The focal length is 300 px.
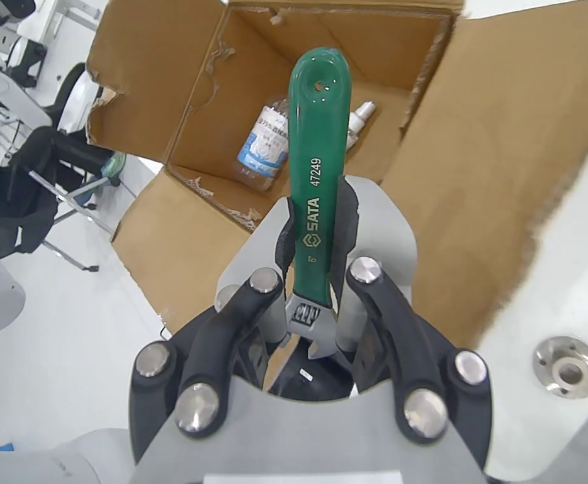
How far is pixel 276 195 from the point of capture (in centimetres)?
48.7

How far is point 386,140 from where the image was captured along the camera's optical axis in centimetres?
38.0

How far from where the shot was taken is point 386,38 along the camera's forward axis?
0.850ft

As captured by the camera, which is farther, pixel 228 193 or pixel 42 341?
pixel 42 341

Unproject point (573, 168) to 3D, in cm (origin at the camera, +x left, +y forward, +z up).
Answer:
(-12.8, 12.0, 3.2)

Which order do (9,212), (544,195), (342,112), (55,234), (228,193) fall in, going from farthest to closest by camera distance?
(55,234), (9,212), (228,193), (544,195), (342,112)

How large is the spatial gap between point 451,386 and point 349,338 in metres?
0.032

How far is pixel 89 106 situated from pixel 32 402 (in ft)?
7.674

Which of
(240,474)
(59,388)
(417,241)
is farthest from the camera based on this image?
(59,388)

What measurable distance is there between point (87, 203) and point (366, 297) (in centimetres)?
273.9

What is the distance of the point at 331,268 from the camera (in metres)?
0.134

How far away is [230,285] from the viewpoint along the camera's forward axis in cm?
9.2

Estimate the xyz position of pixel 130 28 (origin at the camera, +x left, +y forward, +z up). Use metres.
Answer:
(0.185, 0.313, 0.235)

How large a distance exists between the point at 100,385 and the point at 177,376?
7.907 ft

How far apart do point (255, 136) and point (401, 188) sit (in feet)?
0.951

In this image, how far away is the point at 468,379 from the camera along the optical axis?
6.7 cm

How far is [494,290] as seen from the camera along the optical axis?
146 millimetres

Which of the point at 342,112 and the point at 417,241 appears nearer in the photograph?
the point at 342,112

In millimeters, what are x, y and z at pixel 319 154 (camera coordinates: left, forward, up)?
(-8, 107, 32)

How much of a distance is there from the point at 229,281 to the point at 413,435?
61mm

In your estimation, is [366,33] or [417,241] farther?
[366,33]

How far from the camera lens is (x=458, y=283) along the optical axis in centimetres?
16.2

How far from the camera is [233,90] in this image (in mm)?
419
